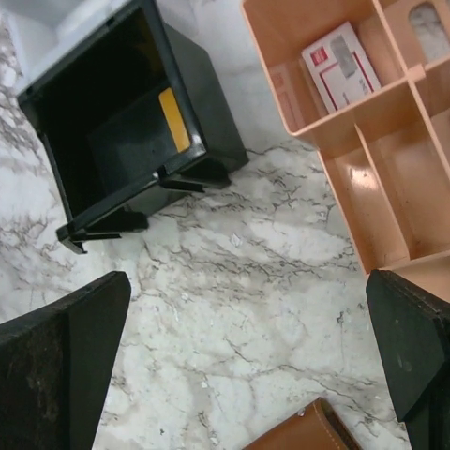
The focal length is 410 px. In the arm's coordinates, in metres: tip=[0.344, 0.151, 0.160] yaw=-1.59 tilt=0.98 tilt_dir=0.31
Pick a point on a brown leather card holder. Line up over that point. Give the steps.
Brown leather card holder: at (312, 430)
Going straight down, the gripper lands at: (347, 258)
Offset right in the picture: about -0.022 m
Offset up in the picture: about -0.117 m
Picture right, in the arm's axes = (cos(yaw), sin(yaw)) = (cos(-1.59), sin(-1.59)) = (-0.019, -1.000)
Picture up, in the arm's axes = (-sin(yaw), cos(yaw)) = (1.000, -0.019)
Move = offset right * picture right + offset up * picture up = -0.022 * (-0.019, -1.000) + (-0.117) * (1.000, -0.019) = (-0.117, 0.024) m
Target = tip + move = (0.344, 0.151) + (-0.117, 0.024) = (0.227, 0.175) m
Distance to move = sqrt((-0.117)^2 + 0.024^2) = 0.119 m
Lined up before the move (within 0.02 m)? 0.119 >= 0.02, so no
